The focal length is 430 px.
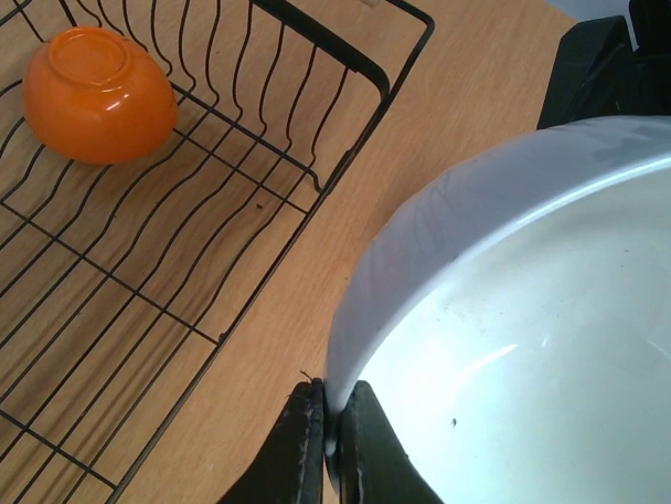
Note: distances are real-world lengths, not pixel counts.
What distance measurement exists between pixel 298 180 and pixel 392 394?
0.311m

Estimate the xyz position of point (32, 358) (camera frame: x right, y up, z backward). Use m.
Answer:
(-0.230, -0.081, -0.322)

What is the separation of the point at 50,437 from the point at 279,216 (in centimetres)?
24.7

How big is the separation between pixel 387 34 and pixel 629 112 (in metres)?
0.389

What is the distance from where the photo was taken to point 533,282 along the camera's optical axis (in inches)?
4.70

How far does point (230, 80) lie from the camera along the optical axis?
428 millimetres

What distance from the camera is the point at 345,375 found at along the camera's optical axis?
0.078 metres

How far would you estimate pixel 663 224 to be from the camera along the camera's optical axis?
0.108 meters

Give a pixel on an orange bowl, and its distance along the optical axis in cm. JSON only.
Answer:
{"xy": [98, 95], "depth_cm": 31.3}

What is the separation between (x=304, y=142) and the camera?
1.394 ft

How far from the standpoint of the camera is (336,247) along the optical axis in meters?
0.400

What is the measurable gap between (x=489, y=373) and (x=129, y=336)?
29.9cm

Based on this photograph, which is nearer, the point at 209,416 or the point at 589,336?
the point at 589,336

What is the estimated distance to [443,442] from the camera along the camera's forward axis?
12.8 centimetres

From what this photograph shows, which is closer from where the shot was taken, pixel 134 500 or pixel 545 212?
pixel 545 212

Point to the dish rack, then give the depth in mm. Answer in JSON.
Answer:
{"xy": [343, 59], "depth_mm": 280}

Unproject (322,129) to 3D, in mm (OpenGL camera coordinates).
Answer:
(-13, 122, -433)

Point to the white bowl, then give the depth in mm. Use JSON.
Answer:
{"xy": [531, 322], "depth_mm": 126}

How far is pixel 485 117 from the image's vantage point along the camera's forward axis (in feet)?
1.568

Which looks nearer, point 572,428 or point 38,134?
point 572,428
